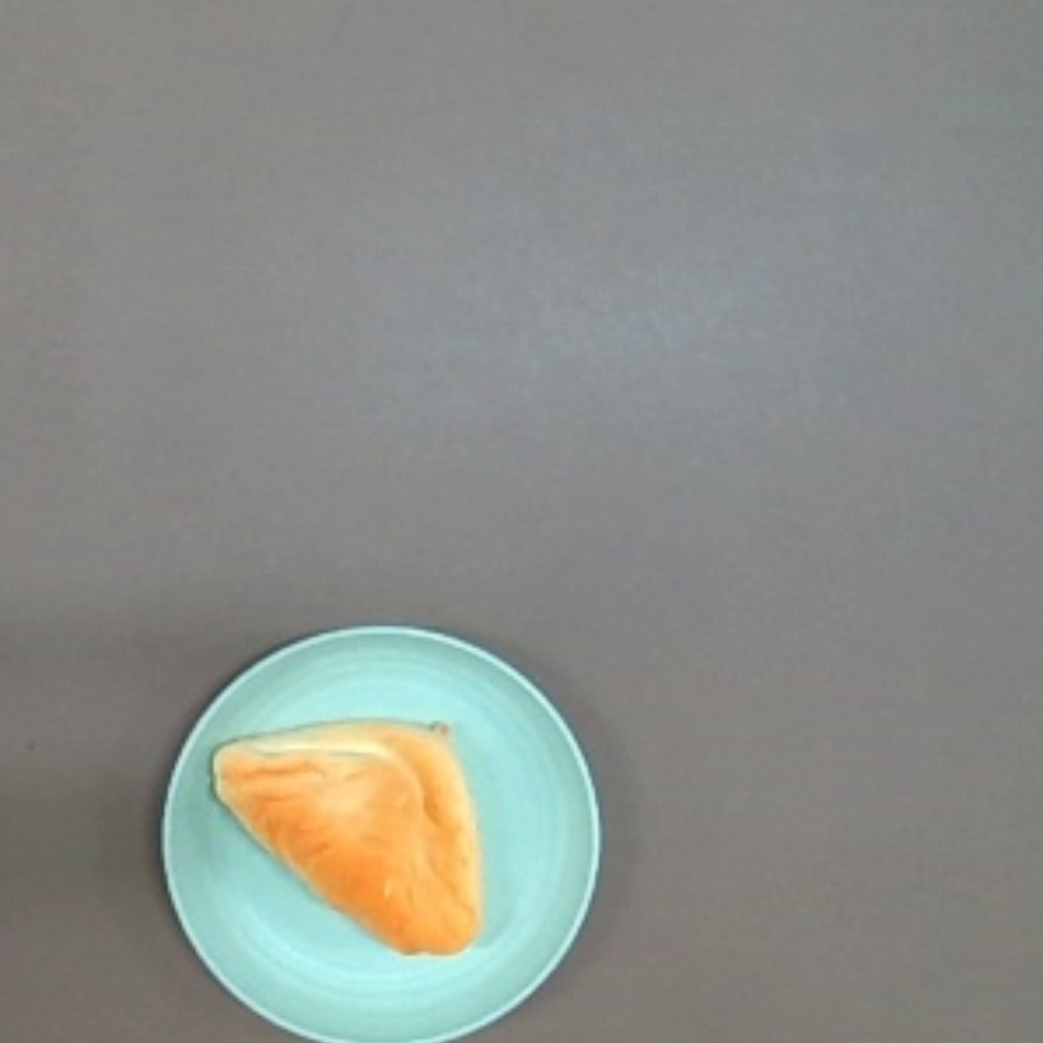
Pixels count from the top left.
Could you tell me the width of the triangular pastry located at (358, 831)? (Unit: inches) about 4 in
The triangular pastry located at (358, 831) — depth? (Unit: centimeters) about 61 cm
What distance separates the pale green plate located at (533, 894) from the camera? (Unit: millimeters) about 641 mm
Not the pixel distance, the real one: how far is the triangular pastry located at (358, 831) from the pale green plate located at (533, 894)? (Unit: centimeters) about 10 cm
